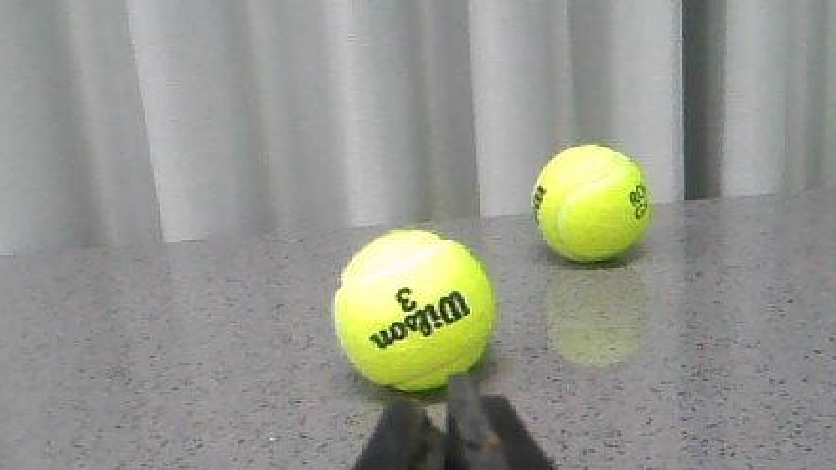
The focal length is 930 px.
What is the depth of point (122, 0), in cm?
63.0
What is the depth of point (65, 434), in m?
0.391
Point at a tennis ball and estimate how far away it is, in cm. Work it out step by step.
Location: (416, 297)
Endpoints: (339, 286), (488, 336)
Size in the image = sqrt((488 - 339)^2 + (336 - 286)^2) = 157 px
Real size ≈ 6.5 cm
Distance from the camera = focal length * real size / size in the image = 930 * 6.5 / 157 = 38.5 cm
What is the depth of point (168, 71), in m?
0.639
